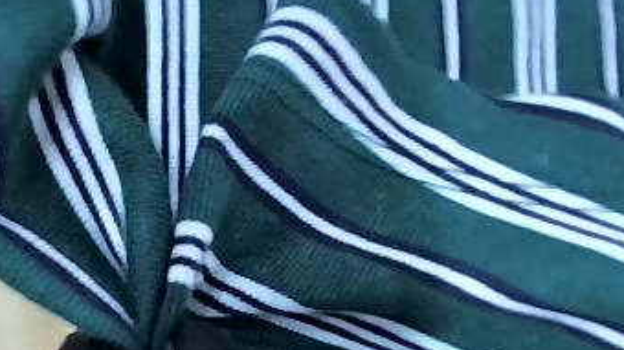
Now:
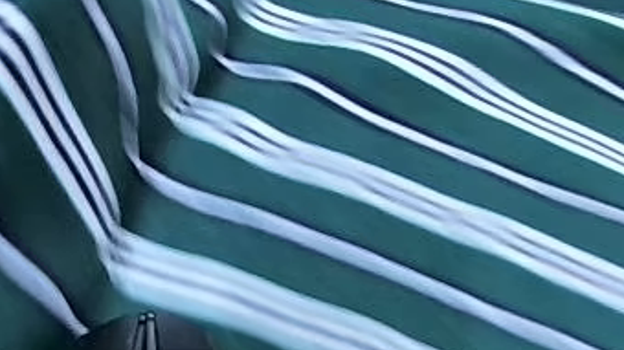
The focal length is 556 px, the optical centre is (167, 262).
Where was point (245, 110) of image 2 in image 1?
out of view
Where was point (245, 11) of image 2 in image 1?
out of view
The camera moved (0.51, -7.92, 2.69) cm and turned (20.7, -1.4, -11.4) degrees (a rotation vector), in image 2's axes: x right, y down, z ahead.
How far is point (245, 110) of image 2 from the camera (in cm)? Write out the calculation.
In image 1: out of view, so can't triangulate
Depth by eye ≈ 12.8 cm
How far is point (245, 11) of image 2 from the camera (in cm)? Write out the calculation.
In image 1: out of view, so can't triangulate
Depth by eye ≈ 13.9 cm
